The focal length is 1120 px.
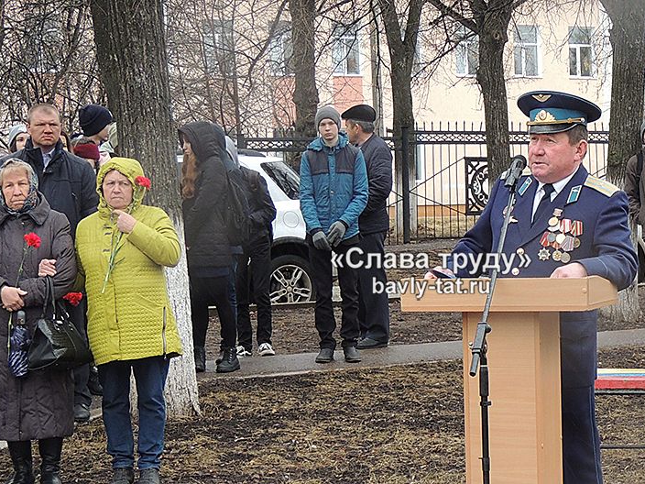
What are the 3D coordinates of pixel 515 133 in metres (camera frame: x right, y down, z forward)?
(3.77, -2.12, 21.80)

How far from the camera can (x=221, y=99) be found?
24411mm

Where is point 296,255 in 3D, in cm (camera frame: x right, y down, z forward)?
(-31, 16, 1318)

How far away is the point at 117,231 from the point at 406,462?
6.88 ft

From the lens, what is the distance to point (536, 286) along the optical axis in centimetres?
366

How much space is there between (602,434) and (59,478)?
3364 millimetres

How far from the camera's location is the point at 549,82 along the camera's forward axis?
41545 mm

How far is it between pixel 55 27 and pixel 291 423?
8175mm

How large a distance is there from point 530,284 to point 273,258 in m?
9.43

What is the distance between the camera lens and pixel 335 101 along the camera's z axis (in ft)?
121

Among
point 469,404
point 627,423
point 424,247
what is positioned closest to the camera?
point 469,404

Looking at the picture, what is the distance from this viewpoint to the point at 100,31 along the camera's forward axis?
294 inches

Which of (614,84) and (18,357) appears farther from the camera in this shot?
(614,84)

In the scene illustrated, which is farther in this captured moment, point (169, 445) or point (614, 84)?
point (614, 84)

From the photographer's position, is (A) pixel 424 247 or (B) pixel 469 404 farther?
(A) pixel 424 247

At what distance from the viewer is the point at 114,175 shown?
6.03 metres

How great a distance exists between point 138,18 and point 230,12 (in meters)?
16.8

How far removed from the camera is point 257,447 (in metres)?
6.82

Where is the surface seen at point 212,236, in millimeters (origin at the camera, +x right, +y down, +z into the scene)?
(-878, -40, 8885)

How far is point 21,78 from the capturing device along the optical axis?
60.9 feet

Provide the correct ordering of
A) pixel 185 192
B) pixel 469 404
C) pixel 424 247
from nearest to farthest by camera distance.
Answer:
1. pixel 469 404
2. pixel 185 192
3. pixel 424 247

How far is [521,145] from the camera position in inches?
883

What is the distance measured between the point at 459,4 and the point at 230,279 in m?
7.98
